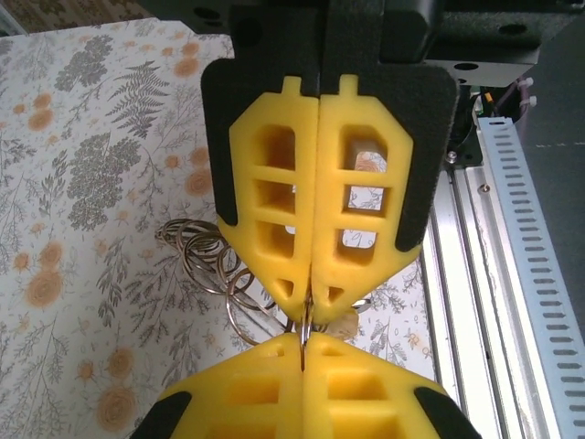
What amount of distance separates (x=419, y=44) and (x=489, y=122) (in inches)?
17.13

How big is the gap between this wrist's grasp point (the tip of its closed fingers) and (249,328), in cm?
28.7

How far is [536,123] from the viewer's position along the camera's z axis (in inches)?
16.59

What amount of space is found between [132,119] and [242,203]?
19.97 inches

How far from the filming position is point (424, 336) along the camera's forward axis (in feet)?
1.113

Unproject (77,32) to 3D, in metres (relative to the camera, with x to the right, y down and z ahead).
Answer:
(-0.391, -0.336, 0.631)

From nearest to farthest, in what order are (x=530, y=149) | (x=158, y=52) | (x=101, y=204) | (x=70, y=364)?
(x=70, y=364) < (x=530, y=149) < (x=101, y=204) < (x=158, y=52)

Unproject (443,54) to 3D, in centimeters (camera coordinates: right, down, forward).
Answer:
(4.2, -4.7, 10.0)

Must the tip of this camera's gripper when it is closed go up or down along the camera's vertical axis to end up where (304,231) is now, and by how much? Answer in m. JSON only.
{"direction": "up", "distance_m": 0.032}

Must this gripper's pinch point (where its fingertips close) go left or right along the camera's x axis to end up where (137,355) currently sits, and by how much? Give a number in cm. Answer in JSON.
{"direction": "left", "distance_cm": 16.7}

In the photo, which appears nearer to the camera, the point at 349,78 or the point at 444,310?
the point at 349,78

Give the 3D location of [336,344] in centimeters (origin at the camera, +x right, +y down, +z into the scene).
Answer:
(1.0, 2.9, 8.2)

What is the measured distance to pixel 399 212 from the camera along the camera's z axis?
0.079 meters

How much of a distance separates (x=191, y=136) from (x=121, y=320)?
250mm

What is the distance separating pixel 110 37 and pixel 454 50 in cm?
68.5

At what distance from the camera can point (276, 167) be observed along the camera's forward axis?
0.082m

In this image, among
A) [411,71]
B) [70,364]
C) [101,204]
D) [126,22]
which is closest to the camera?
[411,71]

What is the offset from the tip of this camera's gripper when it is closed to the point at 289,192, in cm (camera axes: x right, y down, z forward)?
(-0.3, -4.2, 0.2)

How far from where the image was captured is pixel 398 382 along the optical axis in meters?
0.066

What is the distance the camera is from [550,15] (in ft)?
0.256

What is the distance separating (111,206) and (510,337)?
1.550 ft

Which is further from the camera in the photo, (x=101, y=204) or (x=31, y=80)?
(x=31, y=80)

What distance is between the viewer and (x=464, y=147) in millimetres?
411

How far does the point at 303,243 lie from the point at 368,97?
37 mm

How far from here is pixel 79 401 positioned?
35.8cm

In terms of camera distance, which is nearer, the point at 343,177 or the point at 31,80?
the point at 343,177

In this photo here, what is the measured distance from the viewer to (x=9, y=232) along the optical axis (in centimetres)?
46.0
